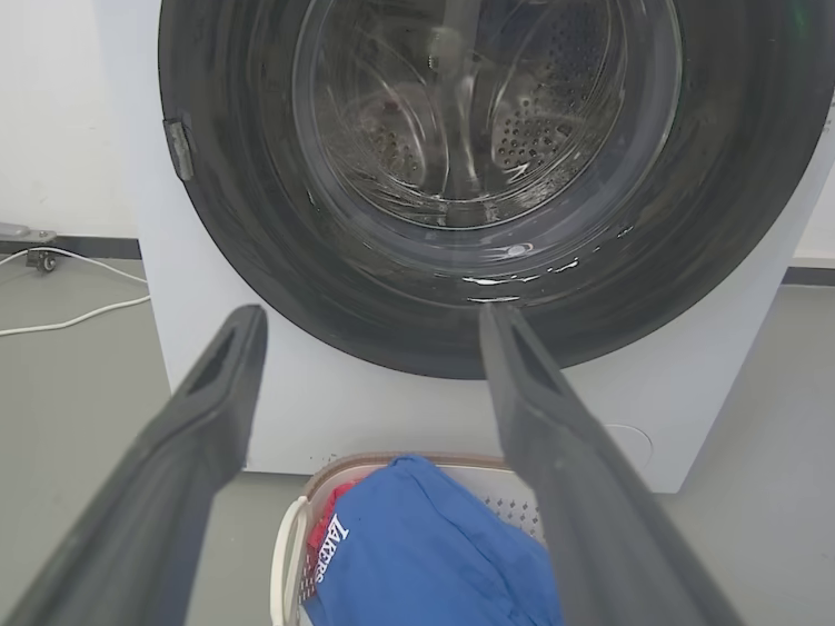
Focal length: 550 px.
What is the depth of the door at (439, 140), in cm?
41.0
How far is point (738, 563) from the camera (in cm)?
61.6
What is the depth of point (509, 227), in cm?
52.9
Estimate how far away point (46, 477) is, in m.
0.70
